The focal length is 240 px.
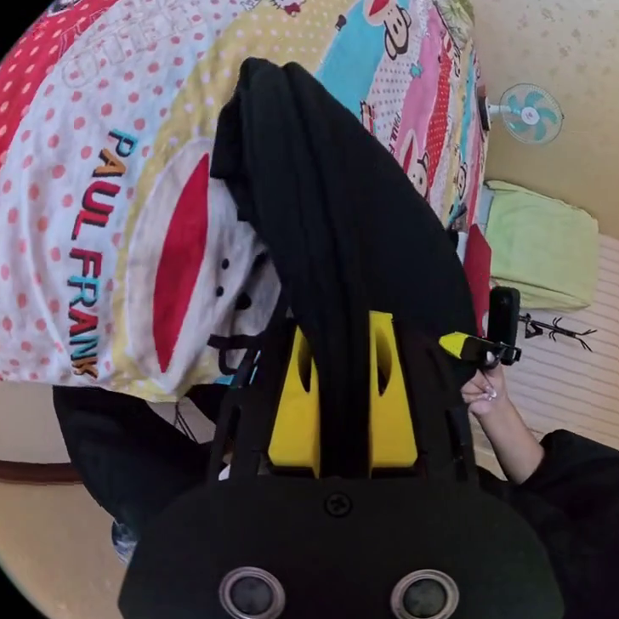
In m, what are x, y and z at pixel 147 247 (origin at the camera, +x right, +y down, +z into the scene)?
(-0.105, -0.040, 0.136)

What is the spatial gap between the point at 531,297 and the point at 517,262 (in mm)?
316

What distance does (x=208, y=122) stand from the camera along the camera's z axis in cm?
13.3

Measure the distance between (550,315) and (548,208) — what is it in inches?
34.05

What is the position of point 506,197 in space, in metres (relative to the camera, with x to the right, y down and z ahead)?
(1.451, -0.879, 1.311)

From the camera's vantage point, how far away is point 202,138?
13.5 centimetres

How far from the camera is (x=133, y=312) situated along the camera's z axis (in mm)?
141

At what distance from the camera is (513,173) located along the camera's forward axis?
1.189 meters

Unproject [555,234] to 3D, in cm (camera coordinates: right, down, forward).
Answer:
(178.2, -59.2, 111.6)

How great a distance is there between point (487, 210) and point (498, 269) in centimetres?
46.2

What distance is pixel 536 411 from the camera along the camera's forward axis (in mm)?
1387

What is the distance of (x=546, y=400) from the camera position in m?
1.338

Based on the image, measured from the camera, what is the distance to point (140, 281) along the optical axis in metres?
0.139

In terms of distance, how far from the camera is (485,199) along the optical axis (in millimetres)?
1404

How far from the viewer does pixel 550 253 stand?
1.156 m
